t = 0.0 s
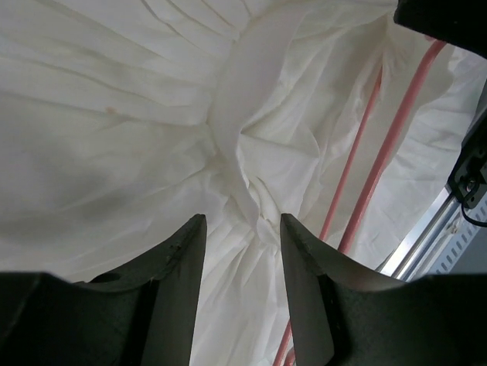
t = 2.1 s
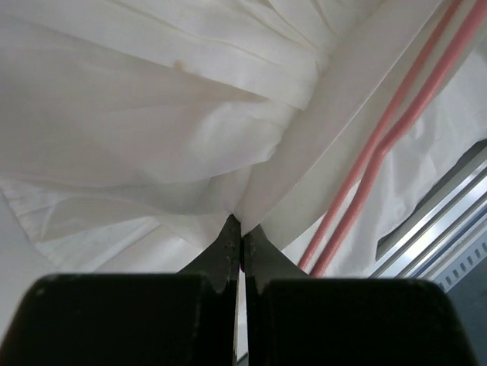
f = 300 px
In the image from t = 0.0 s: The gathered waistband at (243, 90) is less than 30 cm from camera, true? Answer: Yes
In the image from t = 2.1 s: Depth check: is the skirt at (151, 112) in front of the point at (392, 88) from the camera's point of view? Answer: Yes
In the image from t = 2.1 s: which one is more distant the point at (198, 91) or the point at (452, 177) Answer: The point at (452, 177)
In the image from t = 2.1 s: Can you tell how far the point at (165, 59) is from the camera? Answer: 17.3 cm
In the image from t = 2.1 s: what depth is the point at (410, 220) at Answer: 29.0 cm
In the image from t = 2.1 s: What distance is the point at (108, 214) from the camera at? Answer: 19.2 cm
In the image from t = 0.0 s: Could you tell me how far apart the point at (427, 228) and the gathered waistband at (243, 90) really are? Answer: 28.0 cm
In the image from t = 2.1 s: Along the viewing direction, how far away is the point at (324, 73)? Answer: 20.3 cm
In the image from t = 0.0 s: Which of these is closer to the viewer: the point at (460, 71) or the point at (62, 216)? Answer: The point at (62, 216)
